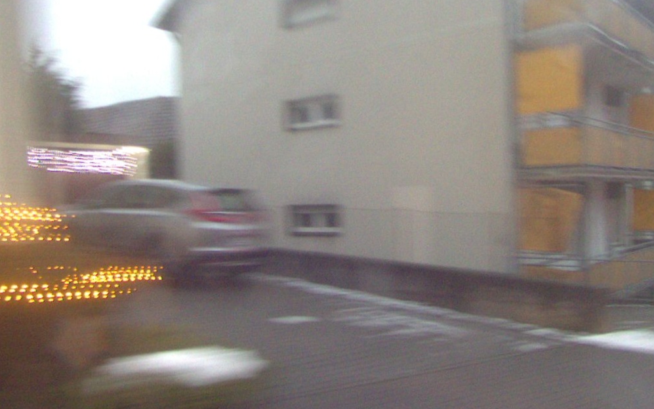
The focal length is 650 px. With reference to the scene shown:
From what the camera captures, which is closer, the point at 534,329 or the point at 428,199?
the point at 534,329

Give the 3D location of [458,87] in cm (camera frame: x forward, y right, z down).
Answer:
(1502, 297, -254)

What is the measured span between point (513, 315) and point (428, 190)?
6.80 meters

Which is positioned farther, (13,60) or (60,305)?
(13,60)

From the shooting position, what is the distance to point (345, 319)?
26.3 ft

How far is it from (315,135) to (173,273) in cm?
846

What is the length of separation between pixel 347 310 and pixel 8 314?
541cm

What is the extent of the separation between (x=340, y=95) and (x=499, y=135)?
4517 millimetres

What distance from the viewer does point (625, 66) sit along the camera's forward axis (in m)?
17.8

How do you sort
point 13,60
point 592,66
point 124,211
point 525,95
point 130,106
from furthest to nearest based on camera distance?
point 130,106, point 592,66, point 525,95, point 124,211, point 13,60

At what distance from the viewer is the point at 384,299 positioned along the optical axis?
10.0 metres

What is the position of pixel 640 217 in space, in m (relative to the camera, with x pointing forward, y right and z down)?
(21.33, 9.98, 0.43)

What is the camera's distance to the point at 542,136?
557 inches

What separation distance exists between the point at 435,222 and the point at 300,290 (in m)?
6.05

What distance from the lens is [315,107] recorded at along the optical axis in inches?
706

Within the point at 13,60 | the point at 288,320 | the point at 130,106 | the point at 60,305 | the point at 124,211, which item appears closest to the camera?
the point at 60,305

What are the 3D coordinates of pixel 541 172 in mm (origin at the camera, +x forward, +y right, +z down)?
(14247, 4590, -652)

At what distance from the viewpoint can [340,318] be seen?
8.20 m

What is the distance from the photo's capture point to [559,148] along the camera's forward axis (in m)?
14.0

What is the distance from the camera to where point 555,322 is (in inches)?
339

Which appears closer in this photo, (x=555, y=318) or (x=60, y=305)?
(x=60, y=305)

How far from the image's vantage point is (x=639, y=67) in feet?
59.0

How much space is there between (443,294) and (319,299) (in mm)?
1844
